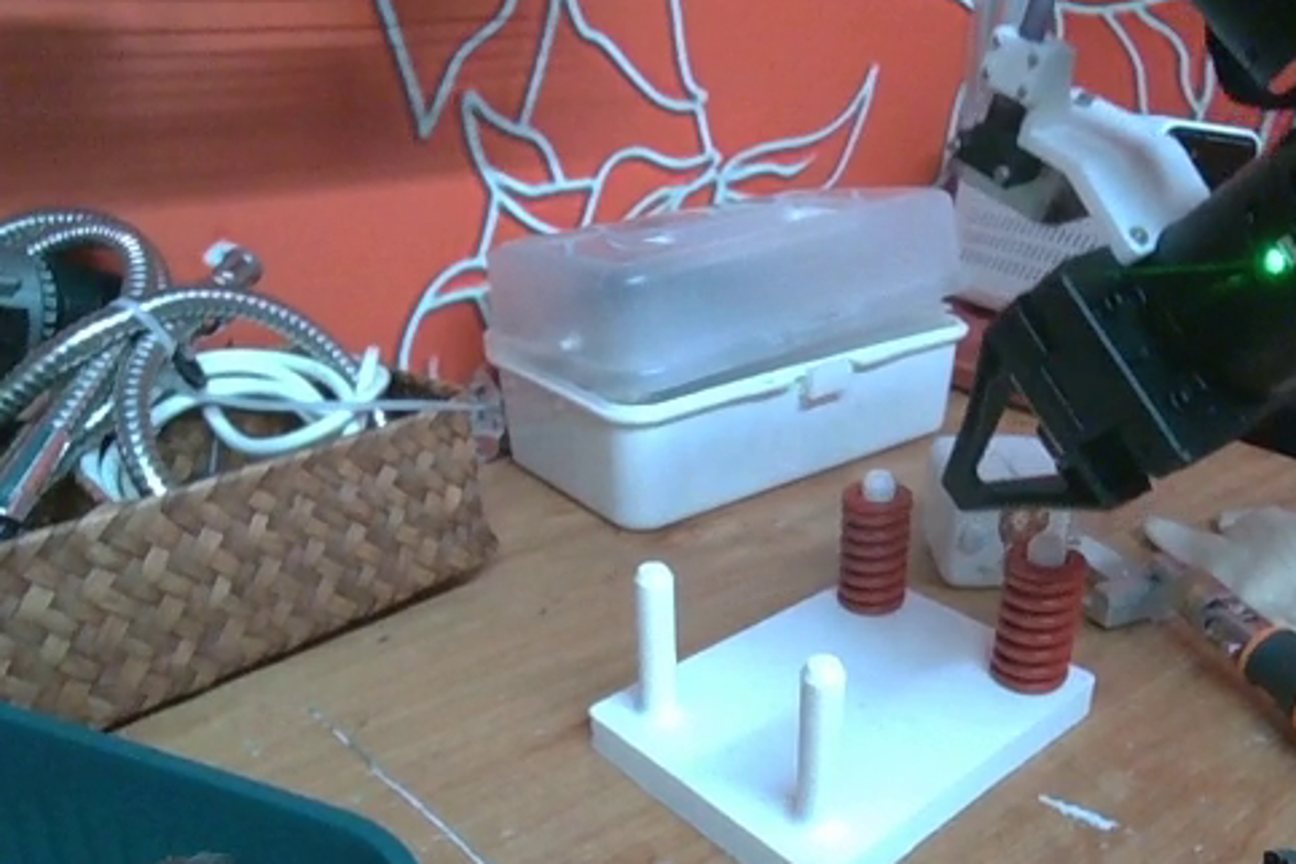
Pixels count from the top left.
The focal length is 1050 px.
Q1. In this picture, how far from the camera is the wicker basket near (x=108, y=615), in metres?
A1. From the lens, the wicker basket near (x=108, y=615) is about 0.375 metres away.

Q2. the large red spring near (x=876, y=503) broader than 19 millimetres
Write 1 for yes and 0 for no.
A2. 1

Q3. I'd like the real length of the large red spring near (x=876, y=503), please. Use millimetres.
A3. Judging from the image, the large red spring near (x=876, y=503) is about 61 millimetres long.

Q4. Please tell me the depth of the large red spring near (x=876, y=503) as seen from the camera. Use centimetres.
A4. The large red spring near (x=876, y=503) has a depth from the camera of 43.0 centimetres.

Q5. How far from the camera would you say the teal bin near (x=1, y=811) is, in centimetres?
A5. From the viewpoint of this photo, the teal bin near (x=1, y=811) is 31.2 centimetres away.

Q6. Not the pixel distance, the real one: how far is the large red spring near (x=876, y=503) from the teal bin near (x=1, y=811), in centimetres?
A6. The real-world distance between the large red spring near (x=876, y=503) and the teal bin near (x=1, y=811) is approximately 31.8 centimetres.

